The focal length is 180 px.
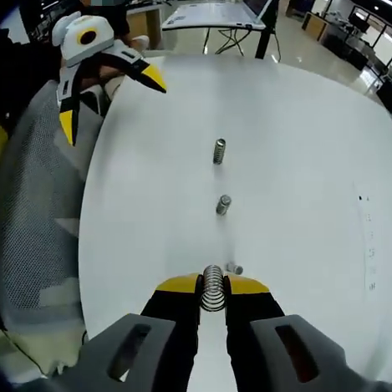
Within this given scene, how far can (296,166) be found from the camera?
0.30 meters

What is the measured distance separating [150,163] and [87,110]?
0.20 m

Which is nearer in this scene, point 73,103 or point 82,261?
point 73,103

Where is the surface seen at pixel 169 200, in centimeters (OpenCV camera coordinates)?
(-4.2, 0.8, 27.9)

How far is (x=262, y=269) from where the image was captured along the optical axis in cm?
24.2

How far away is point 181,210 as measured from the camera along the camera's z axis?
27.4 centimetres

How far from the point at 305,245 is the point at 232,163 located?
7.57 inches

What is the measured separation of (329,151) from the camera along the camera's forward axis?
0.31 metres

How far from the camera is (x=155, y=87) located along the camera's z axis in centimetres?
20.8

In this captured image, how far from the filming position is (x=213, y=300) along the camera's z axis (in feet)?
0.30

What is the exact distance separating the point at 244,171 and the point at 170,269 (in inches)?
7.87

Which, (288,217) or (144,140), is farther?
(144,140)

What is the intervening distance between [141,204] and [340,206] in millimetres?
378

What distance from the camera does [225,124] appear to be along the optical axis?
32.8cm

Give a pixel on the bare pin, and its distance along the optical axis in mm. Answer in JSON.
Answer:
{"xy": [233, 267], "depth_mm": 214}

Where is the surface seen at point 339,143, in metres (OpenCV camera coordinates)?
(0.354, -0.135, 0.320)

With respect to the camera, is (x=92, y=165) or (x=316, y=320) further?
(x=92, y=165)

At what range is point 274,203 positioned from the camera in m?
0.28
